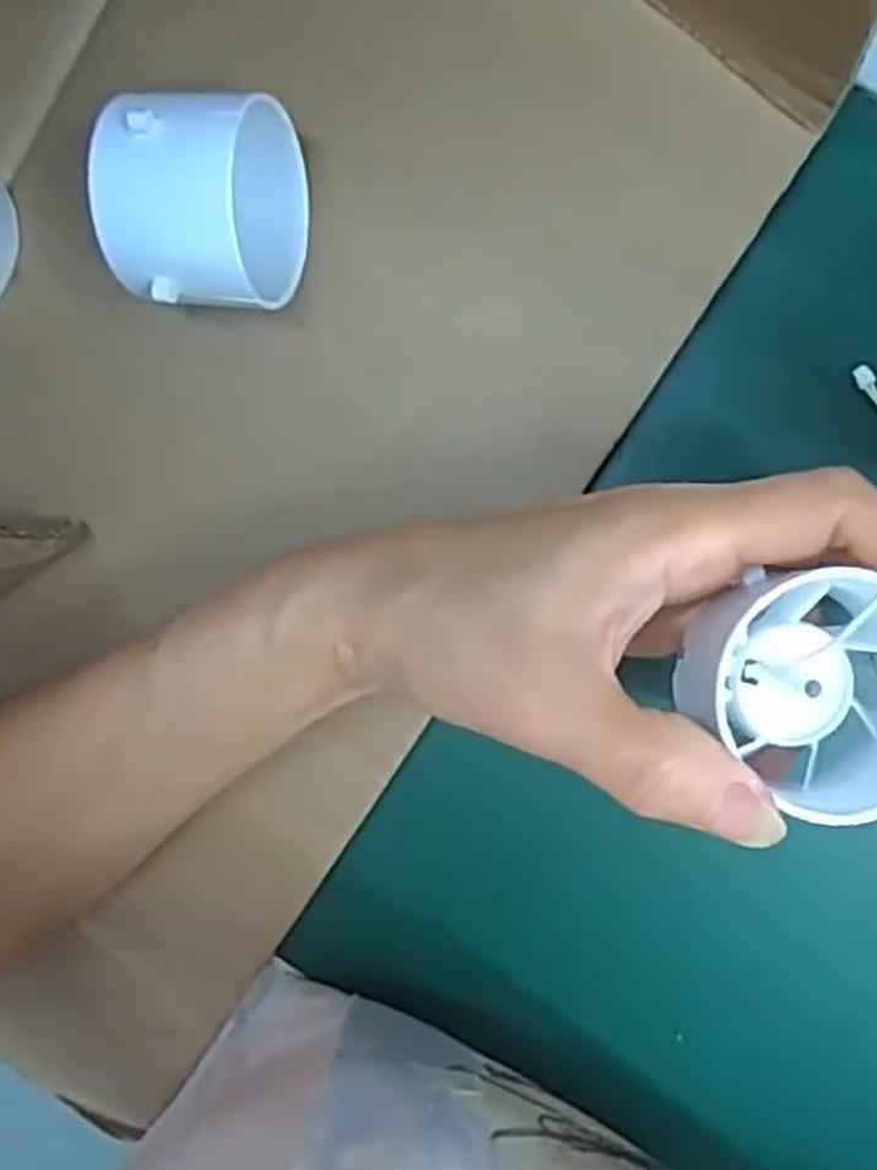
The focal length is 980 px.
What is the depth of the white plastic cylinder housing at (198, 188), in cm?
24.2
